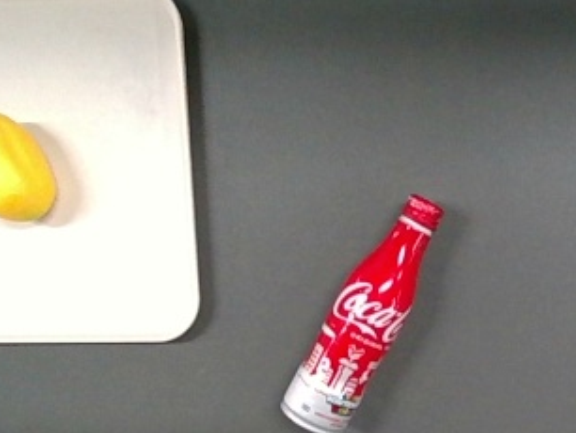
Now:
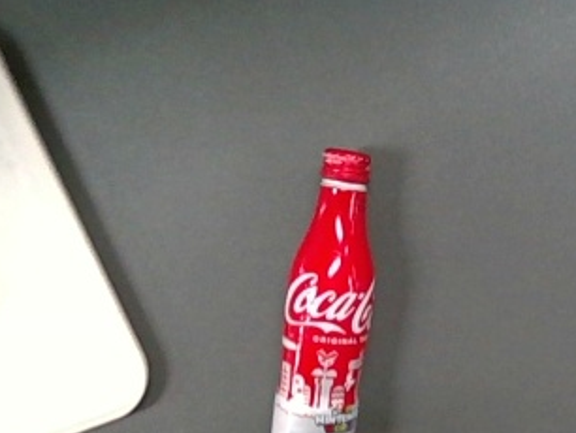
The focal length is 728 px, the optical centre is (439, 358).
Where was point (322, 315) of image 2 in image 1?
[365, 318]
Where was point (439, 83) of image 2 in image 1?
[513, 176]
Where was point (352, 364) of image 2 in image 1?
[371, 364]
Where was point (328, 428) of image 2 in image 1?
[334, 408]
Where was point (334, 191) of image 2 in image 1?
[407, 227]
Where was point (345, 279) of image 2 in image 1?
[391, 297]
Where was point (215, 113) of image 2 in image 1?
[333, 134]
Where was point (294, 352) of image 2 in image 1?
[330, 339]
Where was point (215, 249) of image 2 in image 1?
[291, 236]
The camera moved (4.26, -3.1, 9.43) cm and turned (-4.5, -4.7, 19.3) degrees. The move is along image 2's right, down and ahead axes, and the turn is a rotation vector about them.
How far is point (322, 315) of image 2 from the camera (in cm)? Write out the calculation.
In image 1: (365, 318)
Lens distortion: small
Corrected for the turn = (365, 318) rotated by (4.5, 4.7, -19.3) degrees = (405, 279)
Shift in x = 405 - 322 = 83 px
Pixels from centre = 405 - 439 = -34 px
Depth = (focal length * move right - pixels from centre * move ahead) / shift = (728 * 4.26 - (-34) * 9.43) / 83 = (3101.28 - (-320.62)) / 83 = 3421.9 / 83 = 41.2 cm
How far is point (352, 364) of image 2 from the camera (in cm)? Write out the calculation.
In image 1: (371, 364)
Lens distortion: small
Corrected for the turn = (371, 364) rotated by (4.5, 4.7, -19.3) degrees = (426, 320)
Shift in x = 426 - 352 = 74 px
Pixels from centre = 426 - 439 = -13 px
Depth = (focal length * move right - pixels from centre * move ahead) / shift = (728 * 4.26 - (-13) * 9.43) / 74 = (3101.28 - (-122.59)) / 74 = 3223.87 / 74 = 43.6 cm
